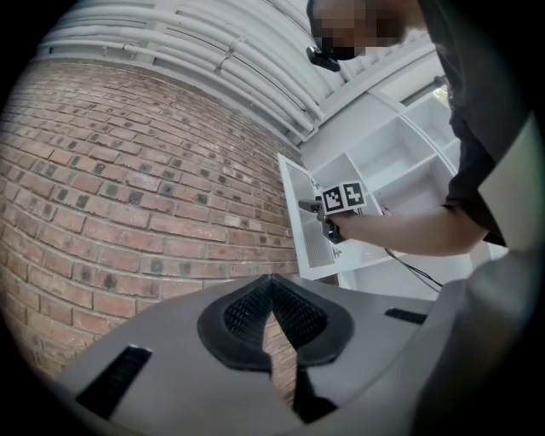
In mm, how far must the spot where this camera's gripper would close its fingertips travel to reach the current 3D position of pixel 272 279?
12

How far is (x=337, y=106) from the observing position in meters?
1.038

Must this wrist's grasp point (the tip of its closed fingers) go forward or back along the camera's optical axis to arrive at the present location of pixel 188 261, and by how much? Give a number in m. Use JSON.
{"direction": "forward", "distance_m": 0.201}

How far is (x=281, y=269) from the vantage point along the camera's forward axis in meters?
0.520

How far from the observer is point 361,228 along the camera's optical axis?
0.848 ft

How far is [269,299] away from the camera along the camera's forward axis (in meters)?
0.098

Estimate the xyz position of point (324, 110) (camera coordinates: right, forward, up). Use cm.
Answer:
(59.4, 111.9, 114.7)

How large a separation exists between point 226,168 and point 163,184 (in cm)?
28.1

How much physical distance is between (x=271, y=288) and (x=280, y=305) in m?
0.016

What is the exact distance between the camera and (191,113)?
525 mm

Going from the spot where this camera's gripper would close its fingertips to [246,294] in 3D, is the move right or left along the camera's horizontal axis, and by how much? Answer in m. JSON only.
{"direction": "left", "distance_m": 0.024}

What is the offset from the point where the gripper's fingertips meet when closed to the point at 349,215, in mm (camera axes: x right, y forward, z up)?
(181, 170, 52)

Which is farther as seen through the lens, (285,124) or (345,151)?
(285,124)

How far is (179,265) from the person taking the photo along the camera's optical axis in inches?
11.37

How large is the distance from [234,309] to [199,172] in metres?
0.506

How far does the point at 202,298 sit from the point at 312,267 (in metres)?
0.453

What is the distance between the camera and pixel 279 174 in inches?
33.46

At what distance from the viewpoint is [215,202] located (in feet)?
1.464

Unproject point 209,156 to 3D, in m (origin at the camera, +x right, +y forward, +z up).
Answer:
(-0.269, 0.509, 0.258)

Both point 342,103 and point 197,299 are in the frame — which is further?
point 342,103

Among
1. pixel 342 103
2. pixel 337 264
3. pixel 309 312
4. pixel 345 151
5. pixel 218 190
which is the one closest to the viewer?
pixel 309 312

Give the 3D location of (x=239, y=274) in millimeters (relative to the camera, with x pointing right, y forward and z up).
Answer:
(-102, 395, -199)

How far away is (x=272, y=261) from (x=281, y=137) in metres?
1.247

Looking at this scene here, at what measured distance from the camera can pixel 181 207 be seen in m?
0.355

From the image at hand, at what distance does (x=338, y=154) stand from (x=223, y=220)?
2.477ft

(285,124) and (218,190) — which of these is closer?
(218,190)

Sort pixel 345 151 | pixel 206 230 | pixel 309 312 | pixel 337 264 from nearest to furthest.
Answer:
pixel 309 312 < pixel 206 230 < pixel 337 264 < pixel 345 151
